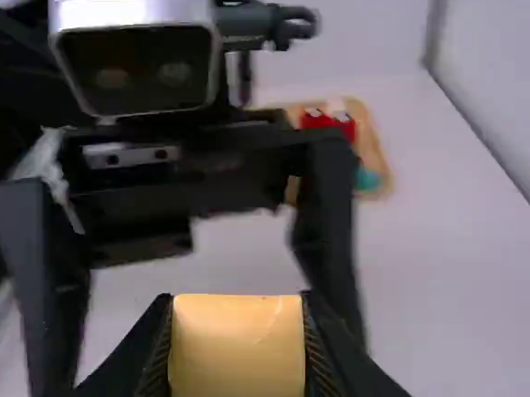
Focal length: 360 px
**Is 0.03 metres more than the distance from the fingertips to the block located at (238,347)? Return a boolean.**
True

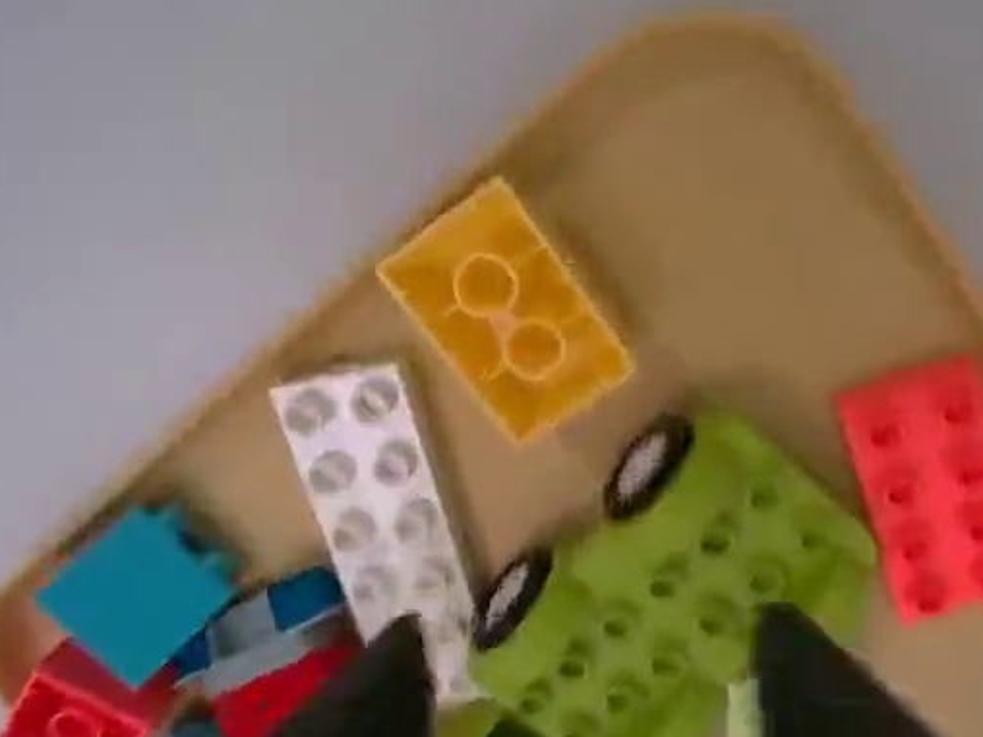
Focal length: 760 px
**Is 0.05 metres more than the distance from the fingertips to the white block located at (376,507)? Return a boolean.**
False

